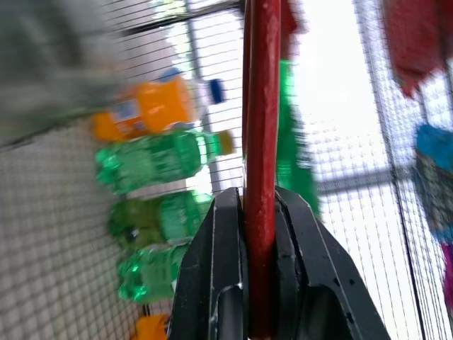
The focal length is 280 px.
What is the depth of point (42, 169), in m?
0.247
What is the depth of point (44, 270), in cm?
23.0
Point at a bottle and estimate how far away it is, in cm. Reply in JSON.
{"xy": [170, 219], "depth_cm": 31.9}
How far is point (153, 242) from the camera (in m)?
0.320
